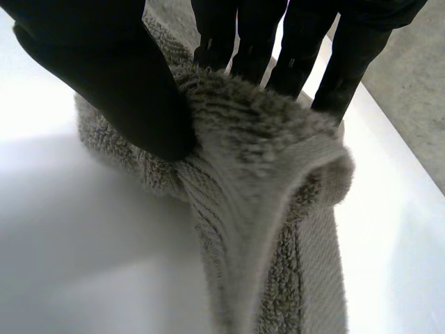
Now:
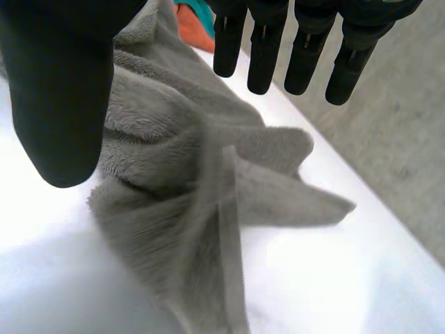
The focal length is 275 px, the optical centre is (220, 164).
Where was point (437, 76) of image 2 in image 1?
out of view
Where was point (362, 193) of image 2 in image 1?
[394, 139]
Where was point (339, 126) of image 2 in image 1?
[379, 66]
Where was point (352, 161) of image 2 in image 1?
[387, 105]
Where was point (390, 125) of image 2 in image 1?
[441, 66]
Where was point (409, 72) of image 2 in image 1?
out of view
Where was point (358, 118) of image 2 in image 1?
[404, 57]
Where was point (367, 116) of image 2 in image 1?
[415, 55]
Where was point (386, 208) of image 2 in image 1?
[415, 157]
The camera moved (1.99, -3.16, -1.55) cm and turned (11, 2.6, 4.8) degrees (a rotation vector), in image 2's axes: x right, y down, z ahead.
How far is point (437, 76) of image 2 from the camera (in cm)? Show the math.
In image 1: out of view, so can't triangulate
Estimated depth ≈ 50.5 cm
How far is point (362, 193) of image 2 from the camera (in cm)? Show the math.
In image 1: (394, 139)
Lens distortion: small
With the camera's turn undone = (394, 139) rotated by (-11, -2.6, -4.8) degrees = (376, 178)
Parallax in y = 178 - 193 = -15 px
Pixels from centre = 178 - 164 = 14 px
Depth = (focal length * move down - pixels from centre * move ahead) / parallax = (275 * (-3.16) - 14 * (-1.55)) / (-15) = (-869 - (-21.7)) / (-15) = -847.3 / (-15) = 56.5 cm
